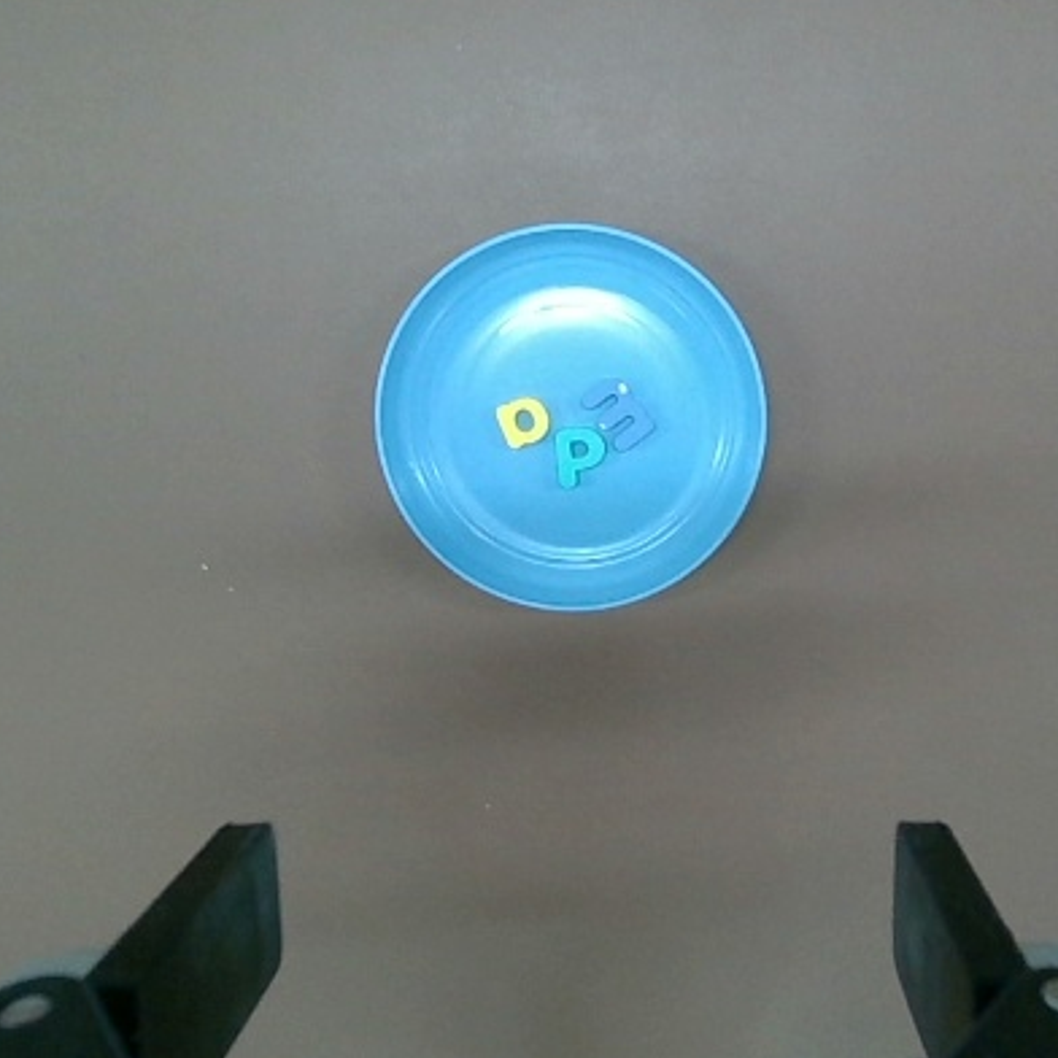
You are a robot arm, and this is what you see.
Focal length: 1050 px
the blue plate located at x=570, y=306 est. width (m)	0.199
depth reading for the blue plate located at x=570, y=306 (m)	0.540
